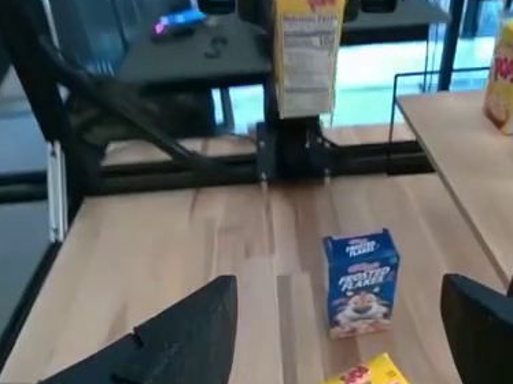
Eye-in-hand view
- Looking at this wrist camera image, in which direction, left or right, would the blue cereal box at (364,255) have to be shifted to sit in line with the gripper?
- Left.
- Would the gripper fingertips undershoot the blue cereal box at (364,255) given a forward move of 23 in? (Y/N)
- N.
